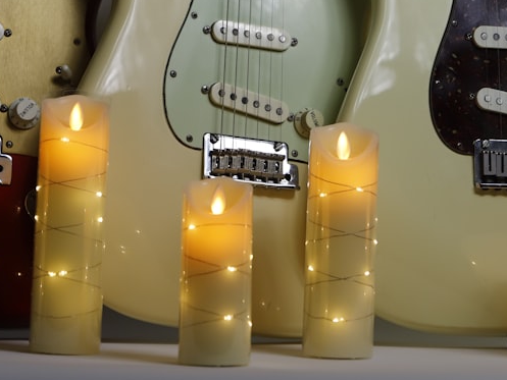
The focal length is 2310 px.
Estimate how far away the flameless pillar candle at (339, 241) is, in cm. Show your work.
Endpoints: (345, 122), (337, 359)
Real size: about 18.0 cm
Size in the image = sqrt((345 - 337)^2 + (359 - 122)^2) = 237 px
Depth = focal length * real size / size in the image = 2310 * 18.0 / 237 = 175.4 cm
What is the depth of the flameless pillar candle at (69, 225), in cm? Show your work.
Endpoints: (77, 96), (64, 354)
Real size: about 19.3 cm
Size in the image = sqrt((77 - 64)^2 + (354 - 96)^2) = 258 px
Depth = focal length * real size / size in the image = 2310 * 19.3 / 258 = 172.8 cm
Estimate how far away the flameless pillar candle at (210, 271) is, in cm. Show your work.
Endpoints: (216, 178), (214, 366)
Real size: about 13.9 cm
Size in the image = sqrt((216 - 214)^2 + (366 - 178)^2) = 188 px
Depth = focal length * real size / size in the image = 2310 * 13.9 / 188 = 170.8 cm
